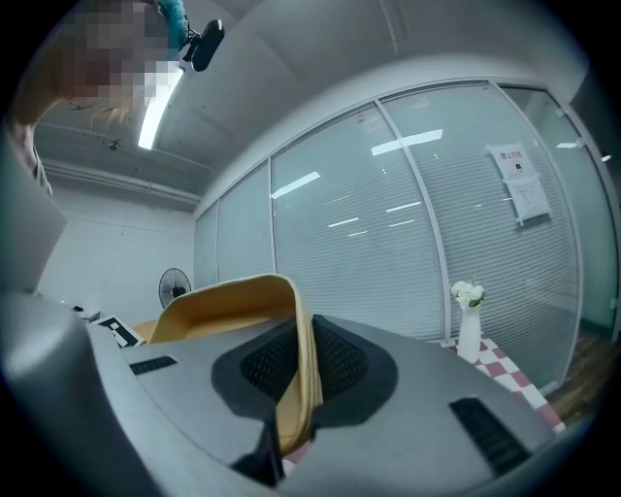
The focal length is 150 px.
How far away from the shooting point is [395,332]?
2.151 feet

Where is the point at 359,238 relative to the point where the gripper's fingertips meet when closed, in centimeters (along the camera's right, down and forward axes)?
(28.4, -9.1, 71.6)

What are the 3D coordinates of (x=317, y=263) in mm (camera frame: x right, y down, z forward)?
(40, 123, 949)

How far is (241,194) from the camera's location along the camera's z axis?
1.513 meters

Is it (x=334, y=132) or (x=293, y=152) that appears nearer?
(x=334, y=132)

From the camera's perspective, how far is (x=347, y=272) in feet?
2.757

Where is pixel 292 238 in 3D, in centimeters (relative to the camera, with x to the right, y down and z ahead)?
(-14.1, -4.8, 107.2)

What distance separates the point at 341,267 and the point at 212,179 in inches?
98.55

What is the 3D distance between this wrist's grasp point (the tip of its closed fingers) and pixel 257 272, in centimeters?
123.4

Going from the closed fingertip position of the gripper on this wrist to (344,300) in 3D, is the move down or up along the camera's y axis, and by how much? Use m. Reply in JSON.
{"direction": "down", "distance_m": 0.279}

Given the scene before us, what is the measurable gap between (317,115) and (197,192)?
2750 millimetres

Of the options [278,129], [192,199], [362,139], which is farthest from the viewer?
[192,199]

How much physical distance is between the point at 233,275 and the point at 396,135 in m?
1.850

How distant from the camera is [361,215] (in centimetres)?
82.7

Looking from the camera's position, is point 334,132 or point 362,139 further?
point 334,132

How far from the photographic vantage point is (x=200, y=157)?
213.0cm

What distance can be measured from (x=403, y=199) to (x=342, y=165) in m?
0.465

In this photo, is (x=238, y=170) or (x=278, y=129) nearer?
(x=278, y=129)

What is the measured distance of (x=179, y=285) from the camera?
1904mm

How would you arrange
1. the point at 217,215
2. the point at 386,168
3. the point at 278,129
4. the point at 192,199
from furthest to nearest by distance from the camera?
1. the point at 192,199
2. the point at 217,215
3. the point at 278,129
4. the point at 386,168

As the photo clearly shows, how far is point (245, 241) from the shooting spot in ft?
4.483

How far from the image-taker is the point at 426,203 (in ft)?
2.063

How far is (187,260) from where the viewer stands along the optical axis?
83.99 inches

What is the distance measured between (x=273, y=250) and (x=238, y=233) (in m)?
0.579

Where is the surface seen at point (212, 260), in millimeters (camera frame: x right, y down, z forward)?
(-1319, 212, 1735)

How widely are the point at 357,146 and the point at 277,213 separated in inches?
31.30

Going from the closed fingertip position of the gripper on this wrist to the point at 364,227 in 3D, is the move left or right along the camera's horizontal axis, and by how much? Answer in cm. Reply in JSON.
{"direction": "right", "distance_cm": 31.2}
